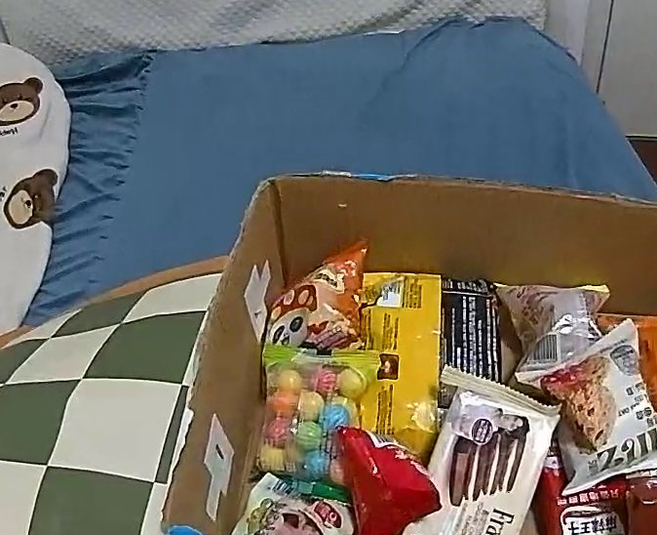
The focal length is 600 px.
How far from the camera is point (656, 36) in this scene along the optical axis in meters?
1.640

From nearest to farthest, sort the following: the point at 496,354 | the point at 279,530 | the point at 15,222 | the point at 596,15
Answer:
the point at 279,530 → the point at 496,354 → the point at 15,222 → the point at 596,15

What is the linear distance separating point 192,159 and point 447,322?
3.042ft

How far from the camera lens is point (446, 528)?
0.955ft

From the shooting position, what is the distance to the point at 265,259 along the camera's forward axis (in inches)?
15.76

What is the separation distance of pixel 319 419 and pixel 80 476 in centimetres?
16.1

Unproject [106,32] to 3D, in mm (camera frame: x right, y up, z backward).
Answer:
(-609, 679, -1512)

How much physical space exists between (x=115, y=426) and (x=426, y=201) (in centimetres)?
25.2

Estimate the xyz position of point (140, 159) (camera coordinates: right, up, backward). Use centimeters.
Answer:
(-39.5, 23.9, -122.2)

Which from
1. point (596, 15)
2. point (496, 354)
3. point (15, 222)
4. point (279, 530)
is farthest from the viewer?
point (596, 15)

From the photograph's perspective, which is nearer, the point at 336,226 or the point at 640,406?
the point at 640,406

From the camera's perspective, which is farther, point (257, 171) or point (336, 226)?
point (257, 171)

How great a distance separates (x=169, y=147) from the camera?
1235mm

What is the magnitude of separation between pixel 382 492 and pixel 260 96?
117.6 cm

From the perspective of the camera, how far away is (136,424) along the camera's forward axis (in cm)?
36.8

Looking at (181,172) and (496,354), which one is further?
(181,172)

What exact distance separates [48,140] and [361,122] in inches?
26.95

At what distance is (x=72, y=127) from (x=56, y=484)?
1.205 m

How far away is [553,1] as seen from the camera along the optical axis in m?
1.552

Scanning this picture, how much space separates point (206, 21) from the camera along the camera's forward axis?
1.522 metres

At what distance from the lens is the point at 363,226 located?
1.340 feet

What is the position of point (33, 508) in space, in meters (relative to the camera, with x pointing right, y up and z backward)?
(-0.192, -0.146, -0.329)

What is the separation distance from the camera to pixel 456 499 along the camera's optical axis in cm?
29.6
